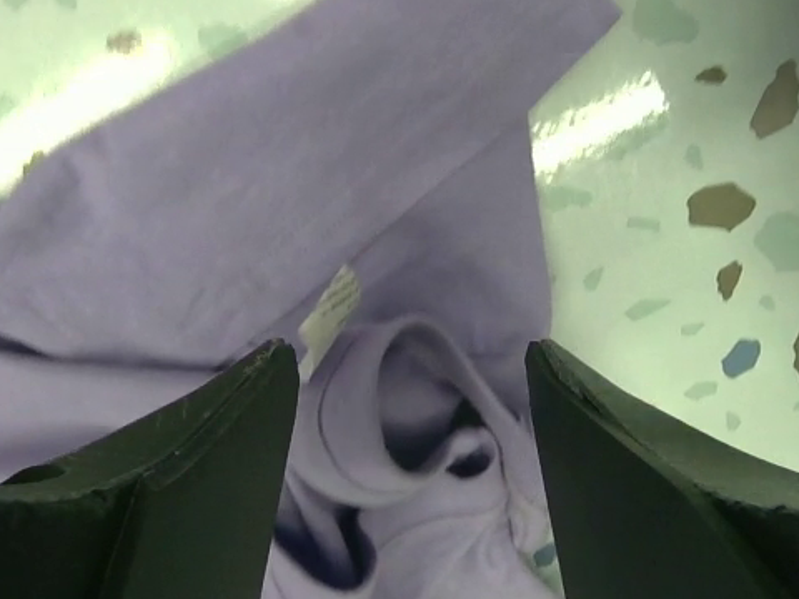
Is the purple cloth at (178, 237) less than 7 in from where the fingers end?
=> Yes.
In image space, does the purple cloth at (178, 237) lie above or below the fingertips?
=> Above.
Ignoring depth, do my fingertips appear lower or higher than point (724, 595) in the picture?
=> Higher.
